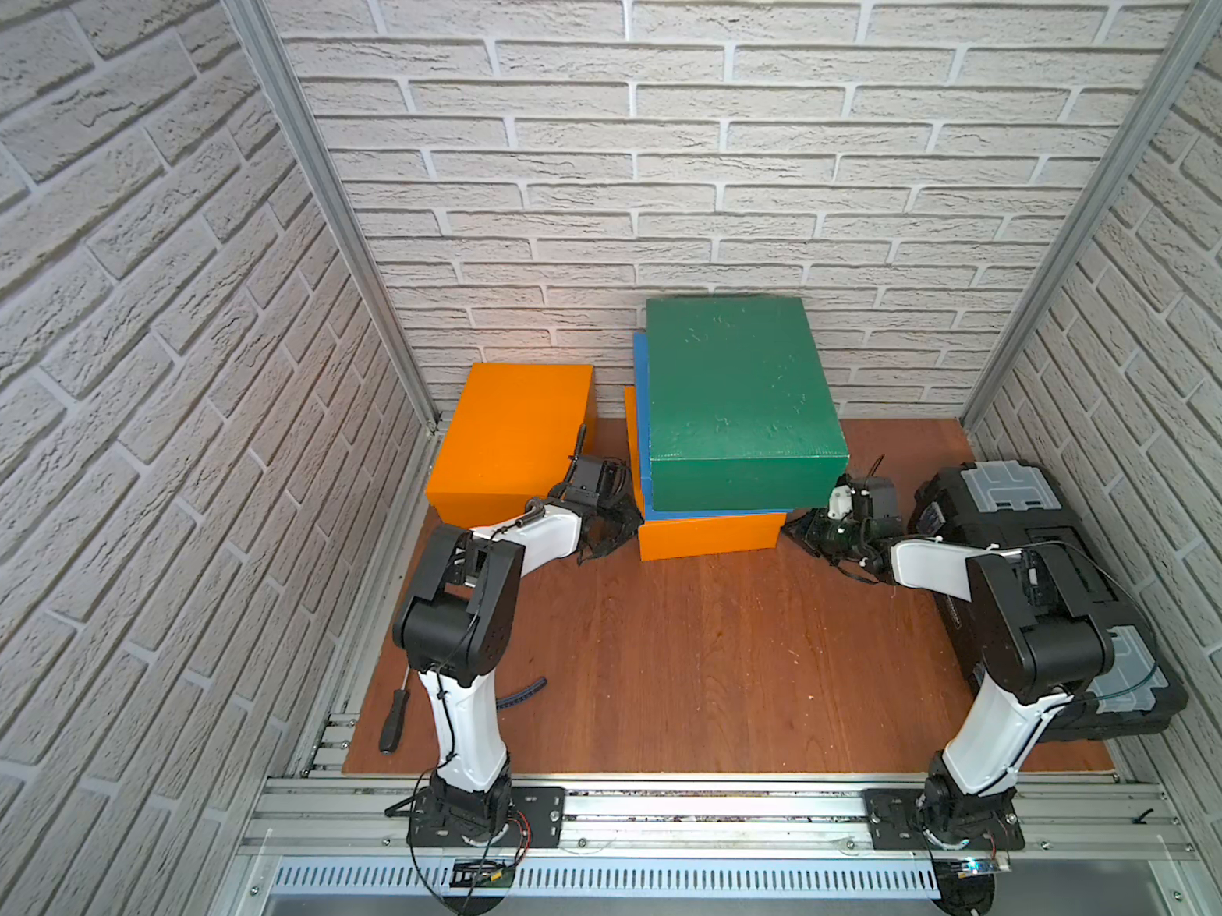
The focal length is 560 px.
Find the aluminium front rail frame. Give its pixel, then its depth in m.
(687, 839), 0.749 m
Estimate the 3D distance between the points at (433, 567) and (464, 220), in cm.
65.7
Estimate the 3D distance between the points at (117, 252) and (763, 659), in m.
0.924
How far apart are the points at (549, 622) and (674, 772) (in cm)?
30.5
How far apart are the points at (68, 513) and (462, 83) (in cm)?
68.7
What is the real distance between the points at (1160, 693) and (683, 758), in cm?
61.6
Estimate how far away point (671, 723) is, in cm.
83.9
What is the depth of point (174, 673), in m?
0.626
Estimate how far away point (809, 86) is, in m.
0.783
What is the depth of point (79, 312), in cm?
51.1
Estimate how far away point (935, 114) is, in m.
0.811
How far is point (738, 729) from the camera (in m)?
0.833
